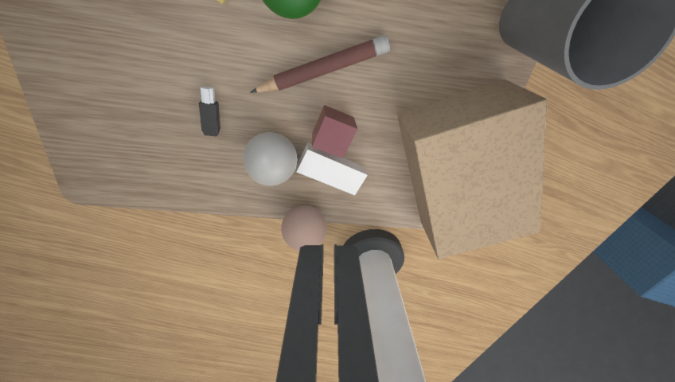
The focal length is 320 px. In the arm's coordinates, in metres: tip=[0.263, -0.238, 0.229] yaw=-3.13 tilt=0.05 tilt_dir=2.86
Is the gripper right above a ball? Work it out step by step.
Ball: pixel (270, 158)
Going straight down, the gripper lands at: (317, 76)
Error right in the picture ≈ -0.048 m
Error up in the picture ≈ -0.066 m
Picture right, in the arm's axes = (cos(yaw), sin(yaw)) = (cos(-3.13), sin(-3.13)) = (-1.000, -0.012)
Picture up, in the arm's axes = (-sin(yaw), cos(yaw)) = (0.012, -1.000)
Move = error right × picture right + error up × picture up = -0.048 × (-1.000, -0.012) + (-0.066) × (0.012, -1.000) = (0.047, 0.067) m
New position = tip + move = (0.263, -0.238) + (0.047, 0.067) = (0.310, -0.171) m
Distance to move = √(0.047² + 0.067²) = 0.082 m
Lined up (within 0.02 m)? 0.082 ≥ 0.02, so no
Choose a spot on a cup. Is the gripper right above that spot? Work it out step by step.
Cup: pixel (596, 39)
Going straight down, the gripper lands at: (317, 76)
Error right in the picture ≈ 0.233 m
Error up in the picture ≈ 0.045 m
Picture right, in the arm's axes = (cos(yaw), sin(yaw)) = (cos(-3.13), sin(-3.13)) = (-1.000, -0.012)
Picture up, in the arm's axes = (-sin(yaw), cos(yaw)) = (0.012, -1.000)
Move = error right × picture right + error up × picture up = 0.233 × (-1.000, -0.012) + 0.045 × (0.012, -1.000) = (-0.232, -0.048) m
New position = tip + move = (0.263, -0.238) + (-0.232, -0.048) = (0.031, -0.286) m
Distance to move = √((-0.232)² + (-0.048)²) = 0.237 m
Lined up (within 0.02 m)? 0.237 ≥ 0.02, so no
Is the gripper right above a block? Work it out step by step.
Block: pixel (331, 169)
Going straight down, the gripper lands at: (317, 76)
Error right in the picture ≈ 0.015 m
Error up in the picture ≈ -0.099 m
Picture right, in the arm's axes = (cos(yaw), sin(yaw)) = (cos(-3.13), sin(-3.13)) = (-1.000, -0.012)
Picture up, in the arm's axes = (-sin(yaw), cos(yaw)) = (0.012, -1.000)
Move = error right × picture right + error up × picture up = 0.015 × (-1.000, -0.012) + (-0.099) × (0.012, -1.000) = (-0.016, 0.099) m
New position = tip + move = (0.263, -0.238) + (-0.016, 0.099) = (0.247, -0.139) m
Distance to move = √((-0.016)² + 0.099²) = 0.100 m
Lined up (within 0.02 m)? 0.100 ≥ 0.02, so no
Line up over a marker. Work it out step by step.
Marker: pixel (326, 64)
Going straight down, the gripper lands at: (317, 76)
Error right in the picture ≈ 0.009 m
Error up in the picture ≈ 0.014 m
Picture right, in the arm's axes = (cos(yaw), sin(yaw)) = (cos(-3.13), sin(-3.13)) = (-1.000, -0.012)
Picture up, in the arm's axes = (-sin(yaw), cos(yaw)) = (0.012, -1.000)
Move = error right × picture right + error up × picture up = 0.009 × (-1.000, -0.012) + 0.014 × (0.012, -1.000) = (-0.009, -0.014) m
New position = tip + move = (0.263, -0.238) + (-0.009, -0.014) = (0.254, -0.252) m
Distance to move = √((-0.009)² + (-0.014)²) = 0.017 m
Lined up to begin with (within 0.02 m)? 0.017 < 0.02, so yes
